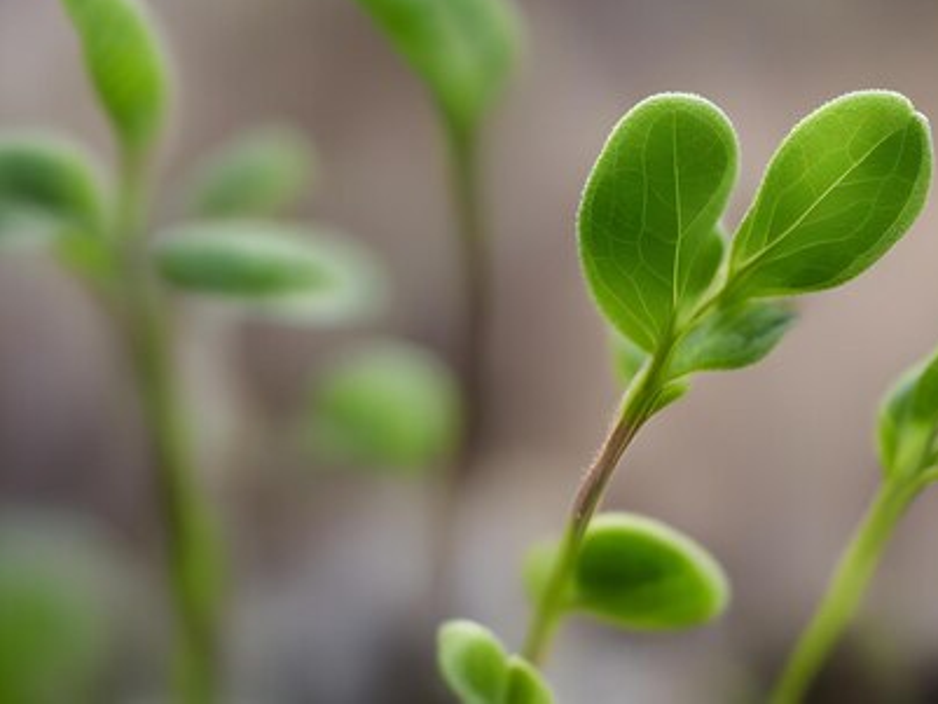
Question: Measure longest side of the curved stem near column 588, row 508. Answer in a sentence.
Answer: The length of the curved stem near column 588, row 508 is about 1.7 centimetres.

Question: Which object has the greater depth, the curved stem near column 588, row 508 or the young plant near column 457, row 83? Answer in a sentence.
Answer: As for the curved stem near column 588, row 508 and the young plant near column 457, row 83, the farther away is the young plant.

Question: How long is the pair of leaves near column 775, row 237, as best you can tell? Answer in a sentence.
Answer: The longest measurement of the pair of leaves near column 775, row 237 is around 1.8 centimetres.

